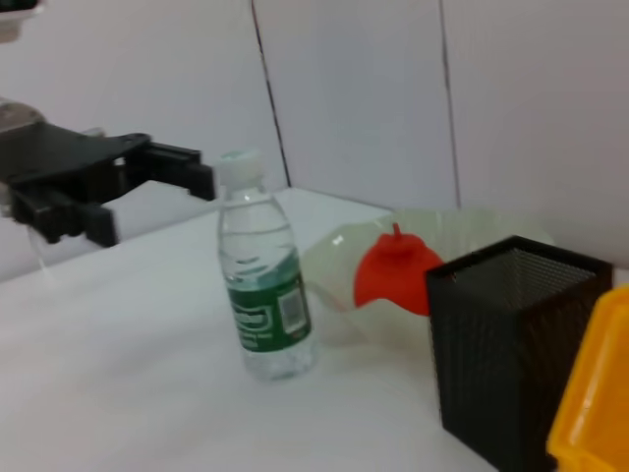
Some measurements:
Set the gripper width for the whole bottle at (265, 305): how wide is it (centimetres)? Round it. around 6 centimetres
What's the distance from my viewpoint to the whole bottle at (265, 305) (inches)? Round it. around 17 inches
